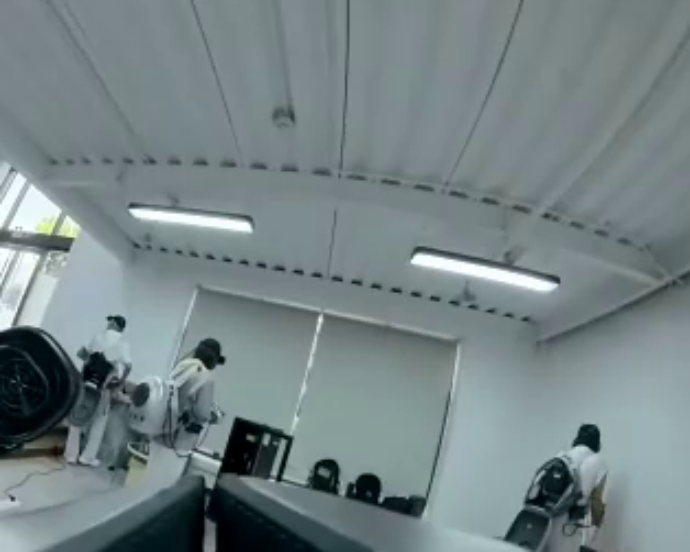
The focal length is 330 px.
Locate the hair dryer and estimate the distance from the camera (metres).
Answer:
(20,383), 0.131 metres

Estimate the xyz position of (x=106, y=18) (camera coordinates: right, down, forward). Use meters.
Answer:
(-1.177, -1.550, 1.320)

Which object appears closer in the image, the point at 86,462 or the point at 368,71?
the point at 368,71

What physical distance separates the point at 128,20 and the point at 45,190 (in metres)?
2.46

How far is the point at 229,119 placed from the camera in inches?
83.97

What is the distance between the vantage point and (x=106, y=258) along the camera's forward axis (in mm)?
4442

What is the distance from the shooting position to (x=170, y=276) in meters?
4.47

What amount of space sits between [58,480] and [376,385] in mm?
3881

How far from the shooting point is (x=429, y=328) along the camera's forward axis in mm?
4634

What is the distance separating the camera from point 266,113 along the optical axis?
2.08 meters

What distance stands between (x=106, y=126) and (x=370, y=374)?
13.489 feet

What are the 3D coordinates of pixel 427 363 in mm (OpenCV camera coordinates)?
(1138, 1145, 4603)

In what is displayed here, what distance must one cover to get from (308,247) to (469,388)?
9.140 ft

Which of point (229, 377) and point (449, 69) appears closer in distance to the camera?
point (449, 69)

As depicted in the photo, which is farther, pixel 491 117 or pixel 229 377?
pixel 229 377

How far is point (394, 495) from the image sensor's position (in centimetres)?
394.7

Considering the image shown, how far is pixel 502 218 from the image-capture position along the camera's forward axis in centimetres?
266.0

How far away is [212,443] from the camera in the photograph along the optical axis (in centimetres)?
381.2
